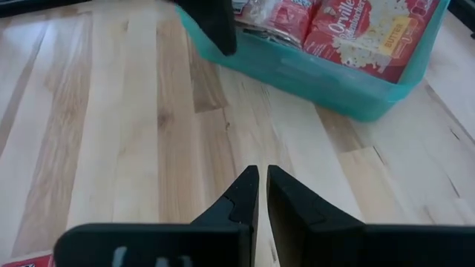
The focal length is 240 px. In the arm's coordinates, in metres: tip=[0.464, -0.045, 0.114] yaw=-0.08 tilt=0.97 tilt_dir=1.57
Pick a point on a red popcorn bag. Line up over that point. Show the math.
Red popcorn bag: at (367, 32)
Where the gripper would land: (267, 235)
Error right in the image ~ 0.104 m
Error up in the image ~ 0.165 m
Image right, in the arm's axes = (cos(yaw), sin(yaw)) = (cos(-0.08), sin(-0.08)) = (0.997, -0.080)
Image up, in the arm's axes = (-sin(yaw), cos(yaw)) = (0.080, 0.997)
Move = error right * image right + error up * image up = 0.104 * (0.997, -0.080) + 0.165 * (0.080, 0.997) = (0.117, 0.156) m
New position = tip + move = (0.464, -0.045) + (0.117, 0.156) = (0.581, 0.111) m
Distance to move = sqrt(0.117**2 + 0.156**2) = 0.195 m
Lined up before the move (within 0.02 m)? 0.195 >= 0.02, so no
